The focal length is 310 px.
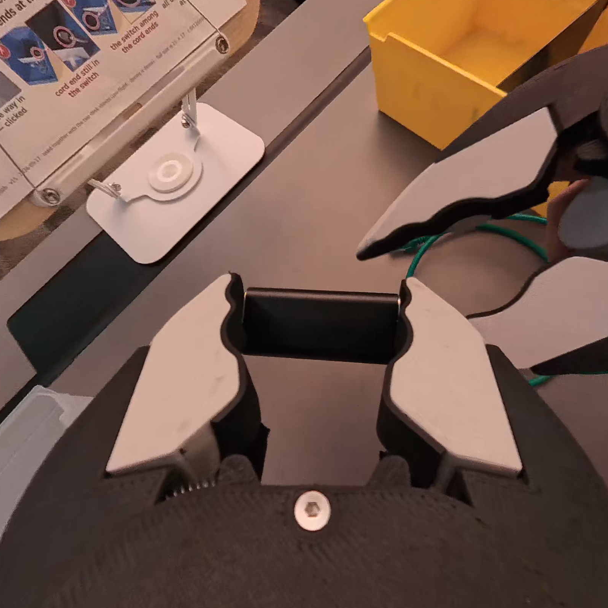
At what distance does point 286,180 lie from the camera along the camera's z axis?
0.382 meters

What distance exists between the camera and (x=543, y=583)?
0.041 meters

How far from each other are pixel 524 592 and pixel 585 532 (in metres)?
0.018

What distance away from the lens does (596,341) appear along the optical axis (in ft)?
0.291

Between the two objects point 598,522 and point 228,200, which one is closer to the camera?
point 598,522

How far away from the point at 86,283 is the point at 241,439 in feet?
1.374

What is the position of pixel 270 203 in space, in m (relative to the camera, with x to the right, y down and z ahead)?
(-0.041, -0.126, 0.377)

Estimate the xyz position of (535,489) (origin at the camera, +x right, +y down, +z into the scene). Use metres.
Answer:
(0.043, 0.034, 0.054)

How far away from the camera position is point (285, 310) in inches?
4.85

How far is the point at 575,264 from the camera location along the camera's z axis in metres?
0.093

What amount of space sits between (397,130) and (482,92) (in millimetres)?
134

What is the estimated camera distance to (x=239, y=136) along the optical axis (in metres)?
0.416

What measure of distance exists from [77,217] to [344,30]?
1.538ft

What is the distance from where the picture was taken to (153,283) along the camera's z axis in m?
0.378

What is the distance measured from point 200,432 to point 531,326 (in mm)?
107

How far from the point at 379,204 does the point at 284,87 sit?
0.794 ft

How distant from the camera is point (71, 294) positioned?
40.0 centimetres

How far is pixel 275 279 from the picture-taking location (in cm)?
34.5

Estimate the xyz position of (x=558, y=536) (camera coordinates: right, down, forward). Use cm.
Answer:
(4.2, 3.8, 4.8)

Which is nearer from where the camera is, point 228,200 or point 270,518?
point 270,518
